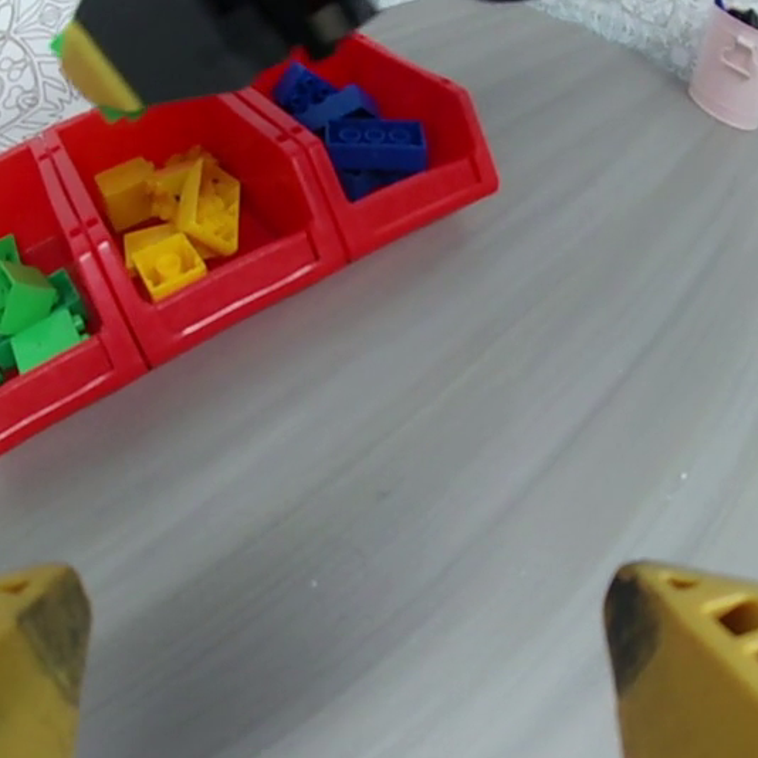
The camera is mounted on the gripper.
Q1. How much more must the gripper move forward for its fingers to be level with the red tray at (x=13, y=195)?
A1. 28.9cm

Q2. What direction, left or right, puts the gripper in line with the yellow lego at (x=171, y=264)?
A2. Left

Q3. How far forward along the approach axis does the yellow lego at (x=171, y=264) sit relative to the gripper's fingertips?
A3. 23.4cm

Q4. As viewed from the wrist camera, by how much is the red tray at (x=13, y=195) above or below the gripper's line?
A4. Up 0.2cm

Q5. how much left or right till im lined up with the red tray at (x=13, y=195)
A5. Left 21.3cm

